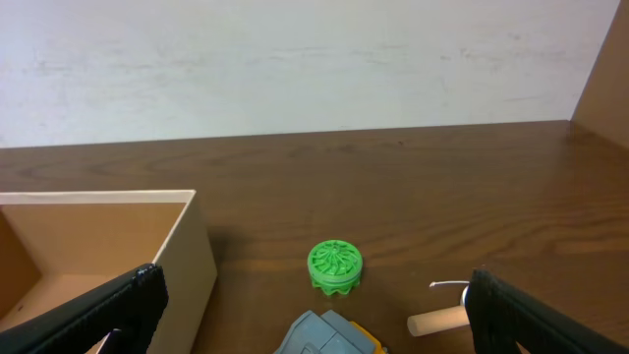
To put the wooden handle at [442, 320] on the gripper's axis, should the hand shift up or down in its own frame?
down
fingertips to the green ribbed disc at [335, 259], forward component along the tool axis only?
about 167 millimeters
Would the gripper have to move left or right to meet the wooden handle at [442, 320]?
right
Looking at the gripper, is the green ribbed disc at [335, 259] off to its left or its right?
right
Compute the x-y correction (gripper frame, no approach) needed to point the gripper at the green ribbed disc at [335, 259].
right by 21 millimeters, down by 123 millimeters
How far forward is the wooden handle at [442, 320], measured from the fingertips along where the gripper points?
about 111 millimeters
